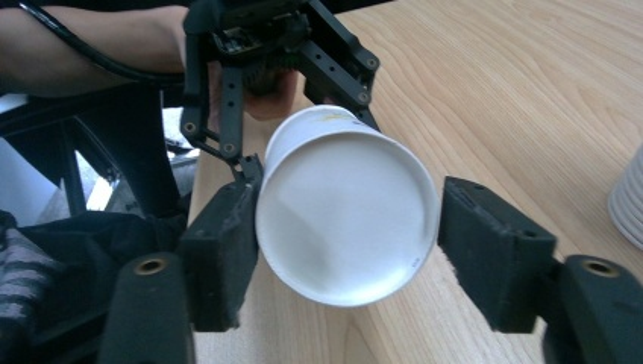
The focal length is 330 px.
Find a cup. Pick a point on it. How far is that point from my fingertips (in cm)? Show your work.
Where the fingertips would meet: pixel (346, 200), depth ≈ 11.2 cm
Cup: pixel (348, 217), depth ≈ 9.2 cm
Forward = object depth - fingertip depth = 9.2 - 11.2 = -2.0 cm
Right of the fingertips ≈ -0.1 cm
Down from the fingertips ≈ 0.4 cm
Straight-line distance = √(forward² + right² + down²) = √((-2.0)² + (-0.1)² + 0.4²) = 2.0 cm
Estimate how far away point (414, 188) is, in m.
0.093
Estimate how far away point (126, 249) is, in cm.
30.5
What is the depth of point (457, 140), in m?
0.257
